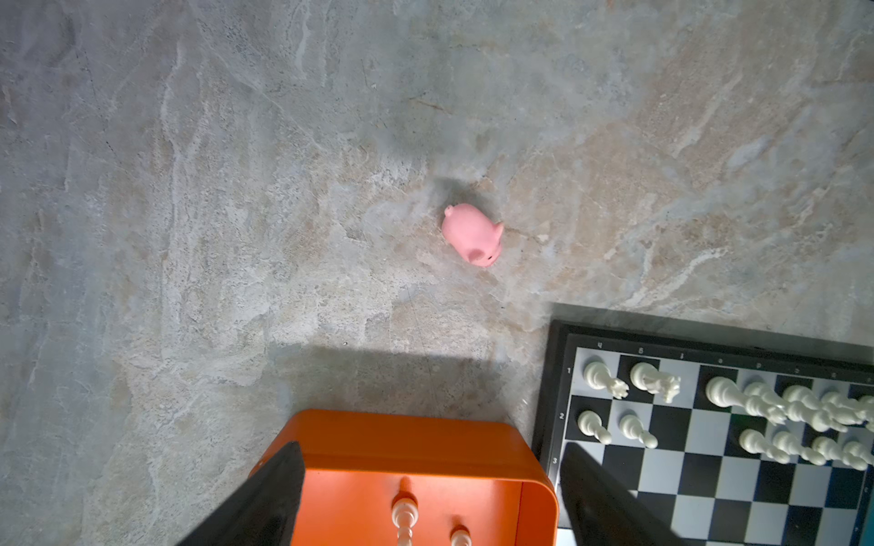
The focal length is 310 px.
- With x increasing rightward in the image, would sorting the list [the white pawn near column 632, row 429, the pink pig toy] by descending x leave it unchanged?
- yes
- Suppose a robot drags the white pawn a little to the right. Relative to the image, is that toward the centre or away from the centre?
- away from the centre
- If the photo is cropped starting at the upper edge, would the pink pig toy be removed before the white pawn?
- yes
